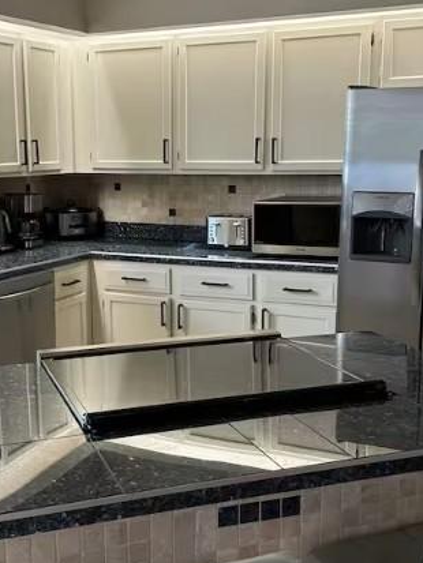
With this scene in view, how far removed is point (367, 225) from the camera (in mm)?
3963

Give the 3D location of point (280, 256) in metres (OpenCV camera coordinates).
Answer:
(0.39, -0.14, 4.52)

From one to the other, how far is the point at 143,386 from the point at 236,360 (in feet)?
1.21

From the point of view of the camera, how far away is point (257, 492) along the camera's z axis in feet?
5.04

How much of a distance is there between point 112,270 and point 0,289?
90 centimetres

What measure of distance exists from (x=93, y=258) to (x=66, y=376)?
2.74 metres

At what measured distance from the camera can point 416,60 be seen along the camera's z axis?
166 inches

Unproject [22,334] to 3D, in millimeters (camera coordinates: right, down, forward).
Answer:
(-1021, 288, 4236)

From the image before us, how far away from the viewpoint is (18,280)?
4201 millimetres

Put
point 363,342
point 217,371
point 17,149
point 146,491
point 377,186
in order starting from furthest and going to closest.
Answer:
point 17,149
point 377,186
point 363,342
point 217,371
point 146,491

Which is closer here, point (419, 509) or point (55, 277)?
point (419, 509)

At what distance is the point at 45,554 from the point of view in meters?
1.68

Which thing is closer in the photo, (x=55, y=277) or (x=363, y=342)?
(x=363, y=342)

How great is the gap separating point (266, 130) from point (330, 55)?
54 cm

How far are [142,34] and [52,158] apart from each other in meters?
0.94

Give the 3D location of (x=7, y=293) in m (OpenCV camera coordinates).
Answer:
(-1.07, 0.06, 4.11)

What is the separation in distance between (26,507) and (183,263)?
127 inches

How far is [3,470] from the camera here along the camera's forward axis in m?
1.54

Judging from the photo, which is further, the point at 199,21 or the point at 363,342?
the point at 199,21

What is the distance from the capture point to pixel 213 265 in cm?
450

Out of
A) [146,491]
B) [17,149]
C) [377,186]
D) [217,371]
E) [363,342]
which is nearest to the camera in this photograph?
[146,491]

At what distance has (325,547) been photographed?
6.31 ft

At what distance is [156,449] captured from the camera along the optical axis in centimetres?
166
